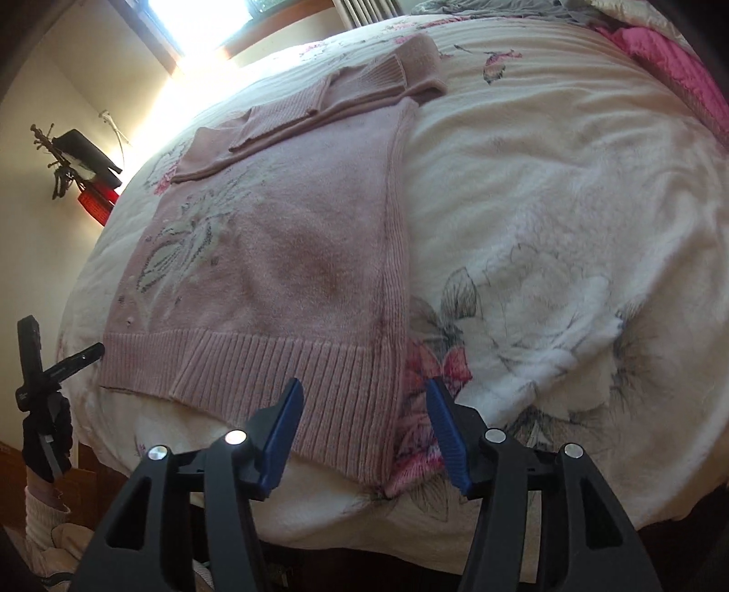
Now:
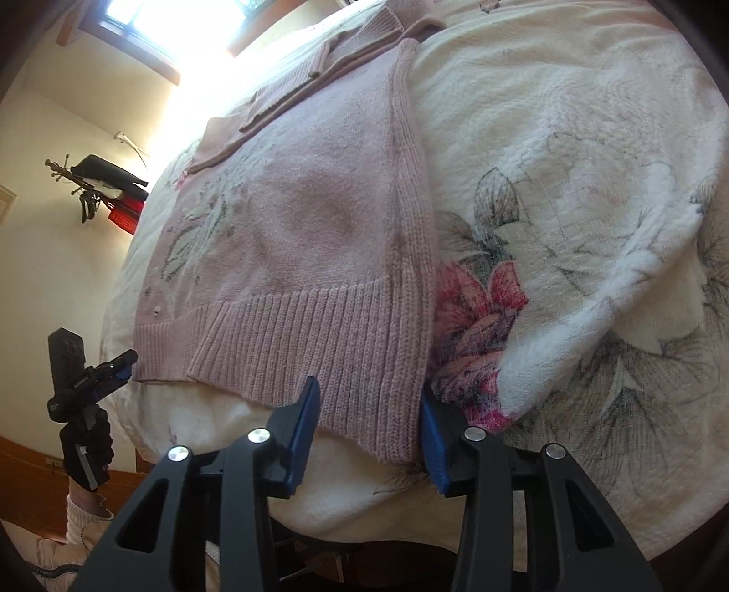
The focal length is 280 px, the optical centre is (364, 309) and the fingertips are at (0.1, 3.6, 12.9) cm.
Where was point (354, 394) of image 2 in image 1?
[334, 432]
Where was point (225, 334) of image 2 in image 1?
[208, 362]
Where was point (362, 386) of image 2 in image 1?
[344, 427]
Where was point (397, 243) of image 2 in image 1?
[379, 323]
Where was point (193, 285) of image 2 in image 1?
[172, 305]
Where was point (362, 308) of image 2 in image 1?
[344, 367]
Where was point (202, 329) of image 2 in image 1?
[181, 352]
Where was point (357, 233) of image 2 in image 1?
[342, 299]
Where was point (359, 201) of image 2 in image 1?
[346, 271]
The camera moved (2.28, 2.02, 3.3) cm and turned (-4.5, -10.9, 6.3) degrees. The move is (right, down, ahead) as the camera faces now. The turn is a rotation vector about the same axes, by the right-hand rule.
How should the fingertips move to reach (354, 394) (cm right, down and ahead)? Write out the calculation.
In image 1: (334, 432)
Lens distortion: small
Without the rotation = (334, 432) rotated by (4.5, 10.9, -6.3) degrees = (400, 406)
Disparity in x = 400 - 354 = 46 px
Pixels from centre = 400 - 364 = 36 px
Depth = (focal length * move right - pixels from centre * move ahead) / disparity = (280 * 2.28 - 36 * 3.3) / 46 = (638.4 - 118.8) / 46 = 519.6 / 46 = 11.3 cm
Right of the camera = (x - centre x) * depth / focal length = (354 - 364) * 11.3 / 280 = -0.4 cm
Down from the camera = (y - centre y) * depth / focal length = (394 - 309) * 11.3 / 280 = 3.4 cm
Offset = (right, down, depth) - fingertips = (-0.4, 3.4, 11.3) - (0.1, 3.6, 12.9) = (-0.5, -0.2, -1.6) cm
Between the fingers? yes
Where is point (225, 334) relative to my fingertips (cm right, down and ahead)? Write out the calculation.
In image 1: (208, 362)
Lens distortion: too large to triangulate
Depth by eye ~ 19.9 cm
Right of the camera ~ -10.9 cm
Down from the camera ~ 1.9 cm
Offset = (right, down, depth) - fingertips = (-10.9, 1.9, 19.9) - (0.1, 3.6, 12.9) = (-11.0, -1.7, 7.0) cm
Between the fingers? no
